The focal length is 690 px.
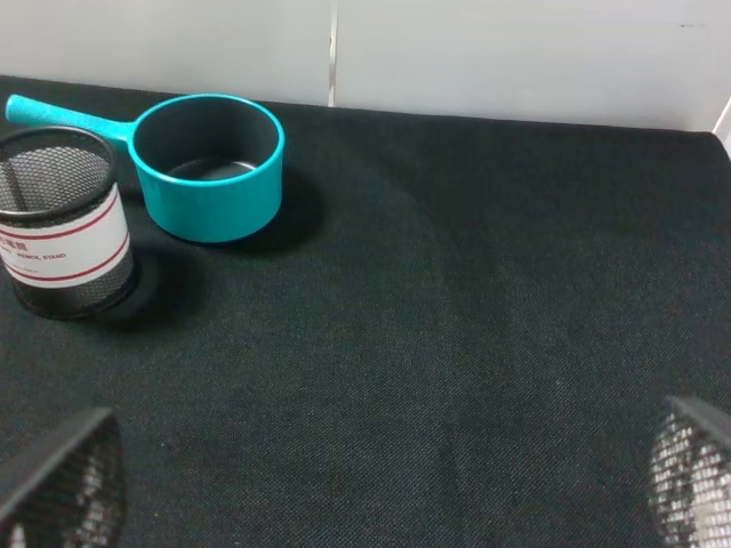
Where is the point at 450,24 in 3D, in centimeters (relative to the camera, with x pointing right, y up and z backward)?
(7.2, 21.7, -60.6)

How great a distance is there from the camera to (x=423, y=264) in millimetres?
525

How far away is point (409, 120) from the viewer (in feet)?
2.132

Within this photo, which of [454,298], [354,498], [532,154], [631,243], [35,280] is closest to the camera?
[354,498]

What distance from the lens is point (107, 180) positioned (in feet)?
1.393

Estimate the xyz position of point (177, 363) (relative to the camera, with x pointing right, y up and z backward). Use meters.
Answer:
(-0.122, -0.057, -0.448)

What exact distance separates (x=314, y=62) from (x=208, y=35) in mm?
95

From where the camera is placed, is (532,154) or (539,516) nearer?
(539,516)

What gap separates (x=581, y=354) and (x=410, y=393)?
126 millimetres

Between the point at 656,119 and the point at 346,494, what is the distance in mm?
487

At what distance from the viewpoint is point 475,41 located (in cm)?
61.7

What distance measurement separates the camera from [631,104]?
0.663 meters

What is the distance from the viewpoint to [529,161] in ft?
2.039

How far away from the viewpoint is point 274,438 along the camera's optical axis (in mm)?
417

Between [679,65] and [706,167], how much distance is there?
0.095 m

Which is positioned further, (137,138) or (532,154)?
(532,154)

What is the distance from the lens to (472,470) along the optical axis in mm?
413
